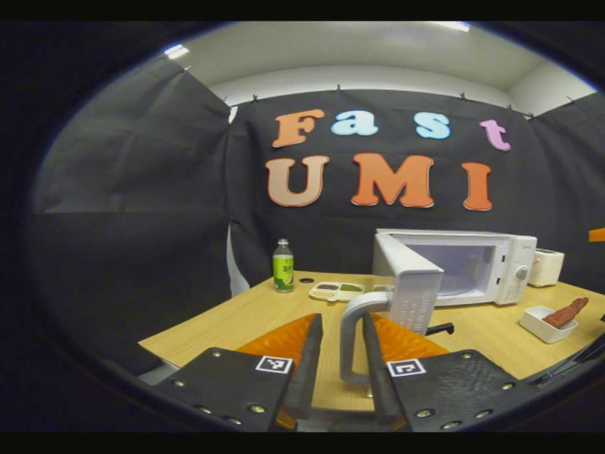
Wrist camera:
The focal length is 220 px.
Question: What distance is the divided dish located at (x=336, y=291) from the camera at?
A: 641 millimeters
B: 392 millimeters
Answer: A

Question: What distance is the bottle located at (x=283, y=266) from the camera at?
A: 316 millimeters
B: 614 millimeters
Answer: B

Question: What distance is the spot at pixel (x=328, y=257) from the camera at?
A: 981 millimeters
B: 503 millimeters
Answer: A

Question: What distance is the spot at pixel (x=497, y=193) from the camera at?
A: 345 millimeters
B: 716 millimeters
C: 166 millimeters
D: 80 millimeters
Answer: B

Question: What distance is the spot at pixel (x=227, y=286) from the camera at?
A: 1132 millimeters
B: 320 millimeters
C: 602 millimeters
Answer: A

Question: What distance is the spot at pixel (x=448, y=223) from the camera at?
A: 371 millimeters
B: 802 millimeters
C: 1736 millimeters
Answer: B

